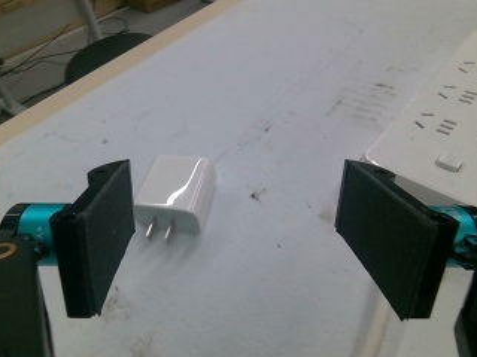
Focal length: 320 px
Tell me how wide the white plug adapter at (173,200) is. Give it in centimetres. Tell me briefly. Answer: About 5.0 centimetres, judging by the image.
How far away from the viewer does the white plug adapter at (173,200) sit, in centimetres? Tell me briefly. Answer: Looks like 20.9 centimetres.
